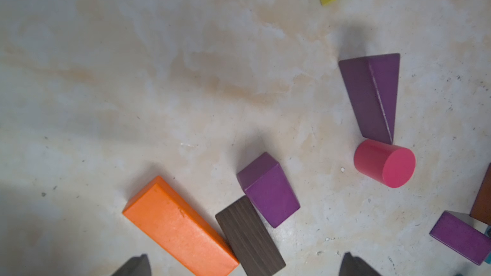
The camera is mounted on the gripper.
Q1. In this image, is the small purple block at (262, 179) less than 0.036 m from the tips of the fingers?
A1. no

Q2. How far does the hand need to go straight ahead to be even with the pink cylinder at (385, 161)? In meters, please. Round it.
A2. 0.07 m

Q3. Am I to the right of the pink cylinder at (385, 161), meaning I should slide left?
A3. no

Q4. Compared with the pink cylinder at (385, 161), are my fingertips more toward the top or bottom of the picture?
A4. bottom

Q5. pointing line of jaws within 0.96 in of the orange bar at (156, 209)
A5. no

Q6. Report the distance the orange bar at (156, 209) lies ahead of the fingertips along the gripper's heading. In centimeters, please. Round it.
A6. 5 cm

